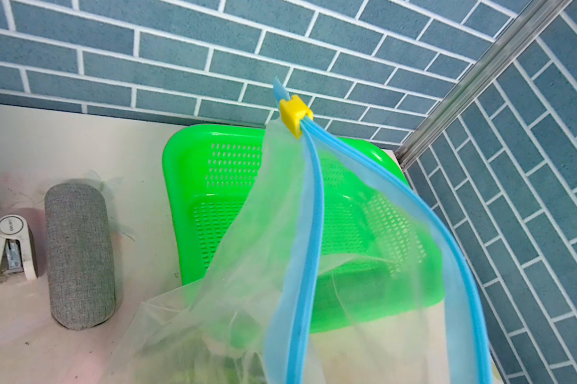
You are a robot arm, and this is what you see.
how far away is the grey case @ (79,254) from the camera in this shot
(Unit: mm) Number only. 350
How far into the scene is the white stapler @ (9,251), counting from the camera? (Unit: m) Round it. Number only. 0.34
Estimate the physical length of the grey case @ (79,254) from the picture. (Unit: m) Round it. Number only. 0.16
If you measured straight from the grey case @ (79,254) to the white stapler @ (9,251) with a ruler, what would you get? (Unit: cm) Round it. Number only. 6
